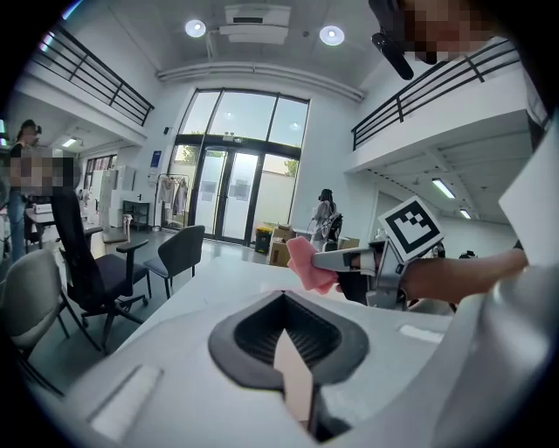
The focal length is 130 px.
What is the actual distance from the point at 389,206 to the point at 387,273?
4.538 meters

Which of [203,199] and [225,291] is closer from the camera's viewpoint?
[225,291]

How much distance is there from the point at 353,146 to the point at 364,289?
3.825m

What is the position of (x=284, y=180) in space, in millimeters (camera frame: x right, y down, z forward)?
(75, -1135, 3143)

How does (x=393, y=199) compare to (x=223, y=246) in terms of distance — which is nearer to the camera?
(x=223, y=246)

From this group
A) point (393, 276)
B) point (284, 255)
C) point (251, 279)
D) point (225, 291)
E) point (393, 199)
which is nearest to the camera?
point (393, 276)

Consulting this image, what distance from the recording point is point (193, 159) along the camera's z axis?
2.800m

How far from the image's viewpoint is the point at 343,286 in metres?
0.190

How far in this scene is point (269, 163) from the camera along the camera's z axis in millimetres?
3051

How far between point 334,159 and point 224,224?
3.158 meters

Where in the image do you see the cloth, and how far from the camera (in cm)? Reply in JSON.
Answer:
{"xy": [308, 262], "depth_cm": 21.9}

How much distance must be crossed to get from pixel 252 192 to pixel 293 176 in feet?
3.506

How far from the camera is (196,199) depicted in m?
2.923

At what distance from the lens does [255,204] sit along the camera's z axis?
310.6 centimetres

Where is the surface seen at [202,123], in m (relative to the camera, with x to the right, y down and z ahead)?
(-2.113, -2.761, 2.699)

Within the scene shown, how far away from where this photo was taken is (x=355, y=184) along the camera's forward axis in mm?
3043

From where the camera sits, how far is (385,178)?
10.113ft

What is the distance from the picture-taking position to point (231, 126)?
9.193 ft
